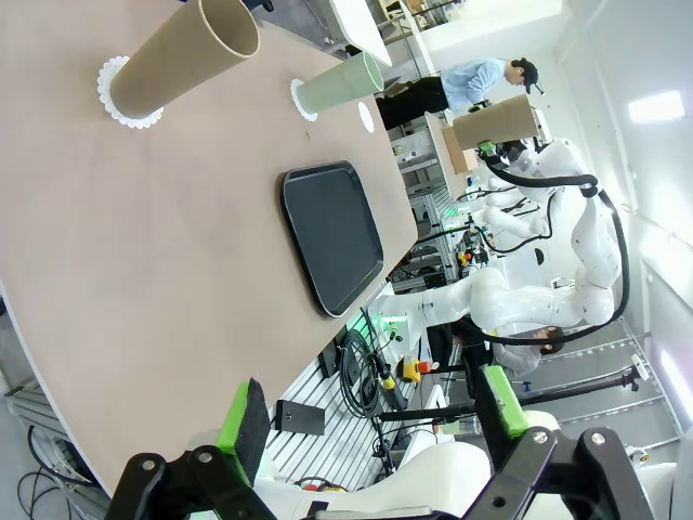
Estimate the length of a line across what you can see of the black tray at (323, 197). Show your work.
Real span ≈ 26.4 cm
Edges: (312, 167), (356, 297)
Span in pixels = √((356 - 312)² + (297 - 167)²) = 137 px
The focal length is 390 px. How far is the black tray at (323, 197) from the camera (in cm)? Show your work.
Depth = focal length · real span / span in pixels = 390 · 26.4 / 137 = 75.2 cm
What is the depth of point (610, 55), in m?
2.58
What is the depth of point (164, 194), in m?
0.40
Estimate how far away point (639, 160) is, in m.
2.85
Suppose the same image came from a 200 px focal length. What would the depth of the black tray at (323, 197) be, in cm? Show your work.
Depth = focal length · real span / span in pixels = 200 · 26.4 / 137 = 38.5 cm
